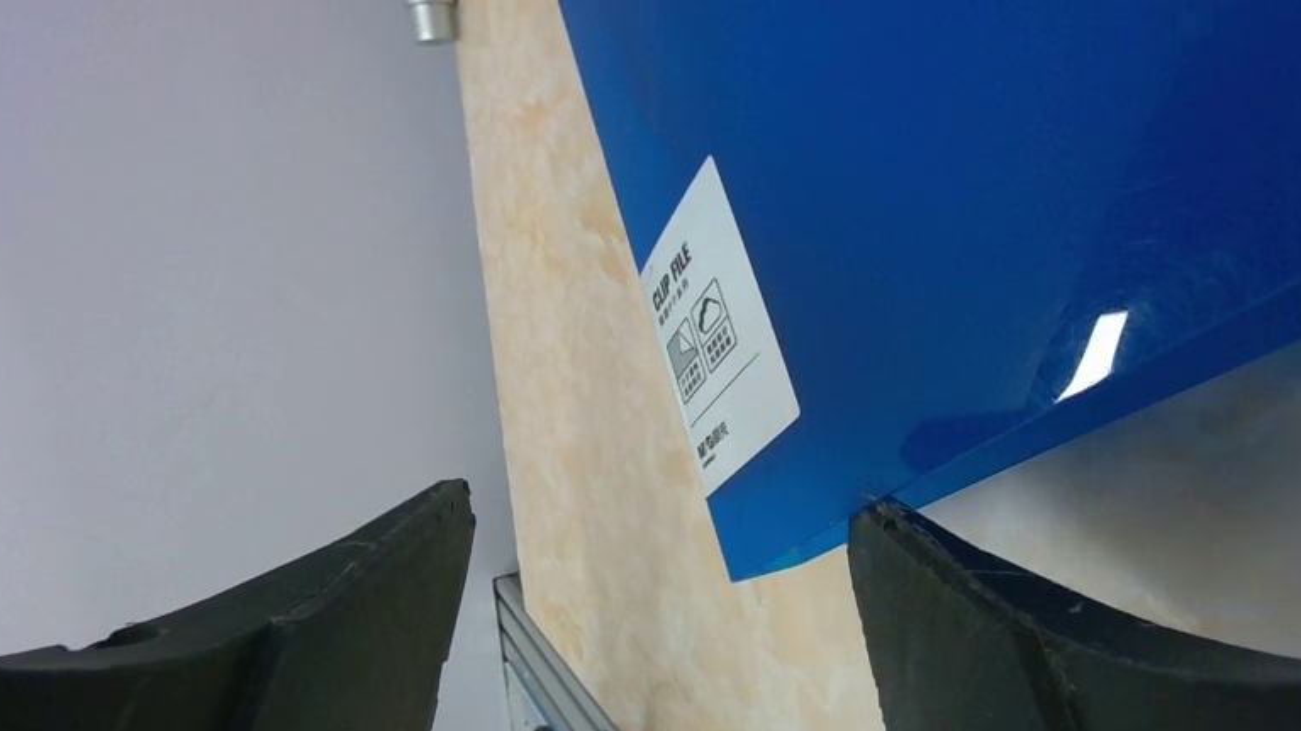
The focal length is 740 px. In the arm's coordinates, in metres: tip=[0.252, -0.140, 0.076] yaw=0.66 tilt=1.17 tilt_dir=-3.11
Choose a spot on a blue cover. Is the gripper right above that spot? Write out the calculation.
Blue cover: pixel (1016, 168)
Spot straight below the gripper: (892, 449)
Gap right in the picture: about 0.032 m
Gap up in the picture: about 0.065 m
Picture right, in the arm's axes = (cos(yaw), sin(yaw)) = (cos(0.66), sin(0.66)) = (0.790, 0.613)
Picture up, in the arm's axes = (-sin(yaw), cos(yaw)) = (-0.613, 0.790)
Move = gap right * picture right + gap up * picture up = 0.032 * (0.790, 0.613) + 0.065 * (-0.613, 0.790) = (-0.015, 0.071) m
Goal = tip + move = (0.252, -0.140) + (-0.015, 0.071) = (0.237, -0.069) m
Length of the move = sqrt((-0.015)^2 + 0.071^2) = 0.073 m
Lined up (within 0.02 m)? 0.073 >= 0.02, so no
